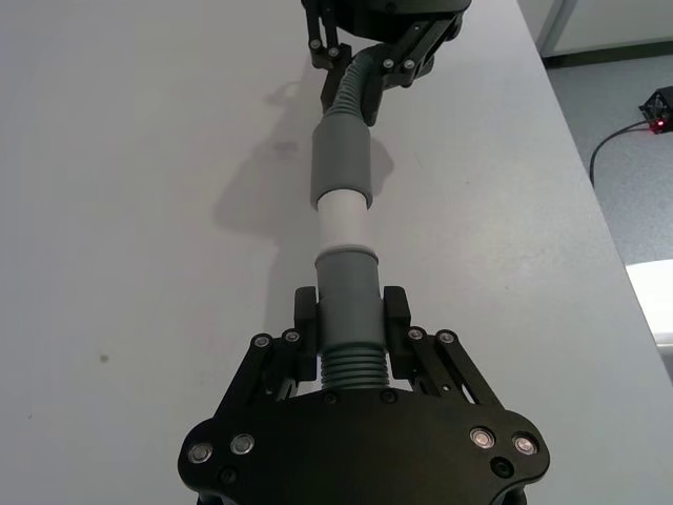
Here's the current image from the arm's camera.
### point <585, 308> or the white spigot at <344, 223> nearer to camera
the white spigot at <344, 223>

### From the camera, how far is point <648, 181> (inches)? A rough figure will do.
~42 inches

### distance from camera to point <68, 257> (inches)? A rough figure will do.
~10 inches

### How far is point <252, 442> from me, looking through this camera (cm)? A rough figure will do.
~9 centimetres

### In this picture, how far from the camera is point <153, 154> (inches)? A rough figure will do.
~11 inches

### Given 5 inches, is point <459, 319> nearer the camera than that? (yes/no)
no

